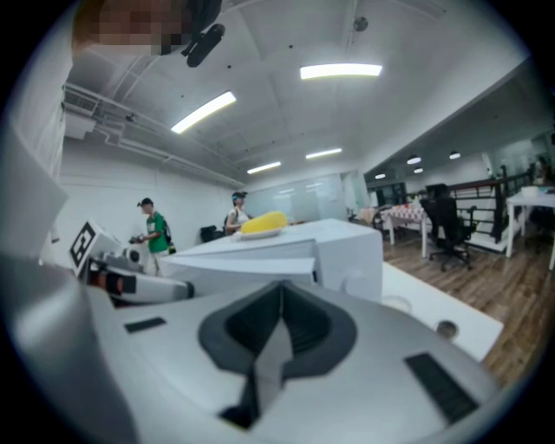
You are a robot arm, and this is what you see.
what is distance of the spot at (172, 205) to the camera
(A) 1.7 metres
(B) 4.2 metres
(C) 2.7 metres
(D) 1.1 metres
-> (C) 2.7 metres
what is distance of the spot at (317, 182) to the camera
(A) 2.6 metres
(B) 5.2 metres
-> (B) 5.2 metres
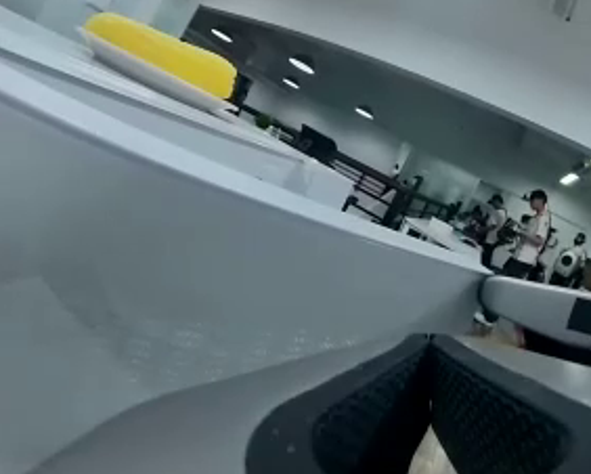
what is distance of the spot at (267, 89) to the camera
(A) 7.9 metres
(B) 5.6 metres
(C) 11.1 metres
(D) 15.8 metres
-> (B) 5.6 metres
what is distance of the spot at (359, 114) to the camera
(A) 2.9 metres
(B) 4.7 metres
(C) 1.1 metres
(D) 1.8 metres
-> (B) 4.7 metres
